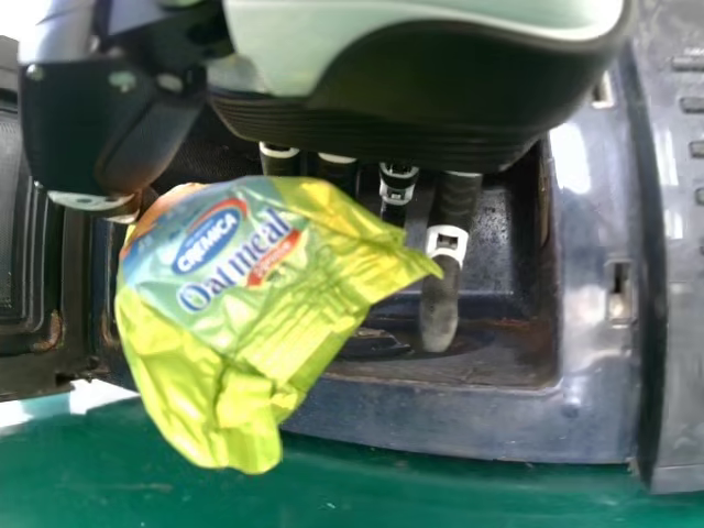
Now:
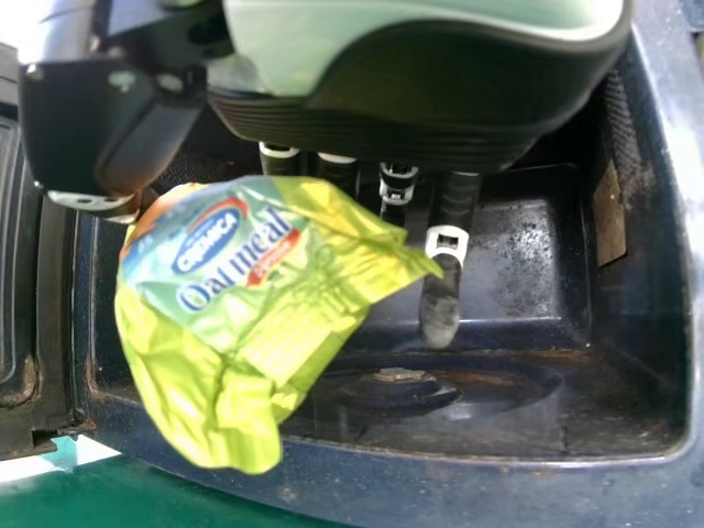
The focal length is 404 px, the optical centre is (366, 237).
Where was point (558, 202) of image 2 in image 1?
[516, 191]
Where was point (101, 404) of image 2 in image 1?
[115, 350]
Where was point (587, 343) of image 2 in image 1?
[534, 316]
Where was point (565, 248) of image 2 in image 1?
[520, 231]
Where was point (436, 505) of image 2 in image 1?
[369, 417]
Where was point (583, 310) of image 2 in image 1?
[532, 286]
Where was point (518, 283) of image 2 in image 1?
[477, 260]
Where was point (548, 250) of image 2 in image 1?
[505, 232]
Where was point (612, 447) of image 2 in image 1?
[501, 381]
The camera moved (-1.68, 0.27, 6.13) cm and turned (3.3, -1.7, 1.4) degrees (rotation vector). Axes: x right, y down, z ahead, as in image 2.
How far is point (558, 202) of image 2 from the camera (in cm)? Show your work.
Same point in image 1: (516, 191)
Lens distortion: too large to triangulate
Depth ≈ 44.7 cm
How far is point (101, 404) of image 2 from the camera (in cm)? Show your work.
Same point in image 1: (115, 350)
Lens distortion: too large to triangulate
Depth ≈ 19.1 cm
